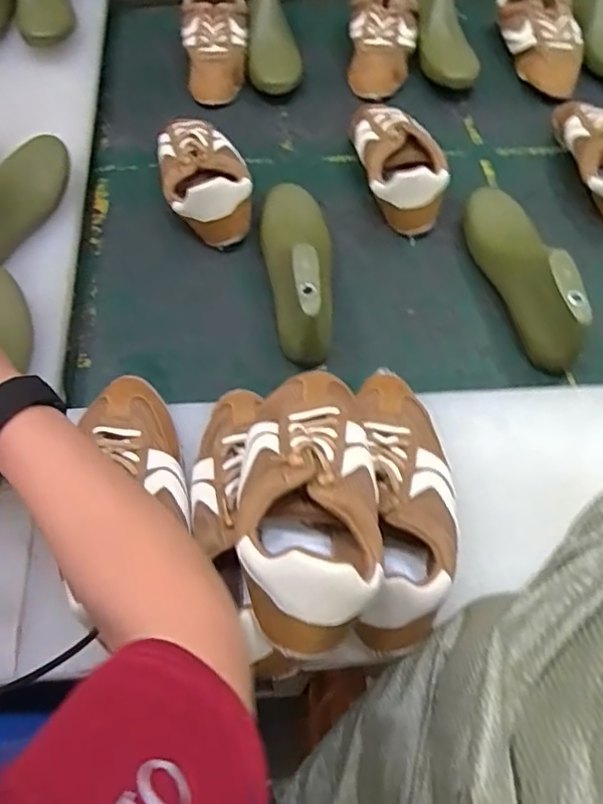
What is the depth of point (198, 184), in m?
0.76
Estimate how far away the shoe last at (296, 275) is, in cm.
71.4
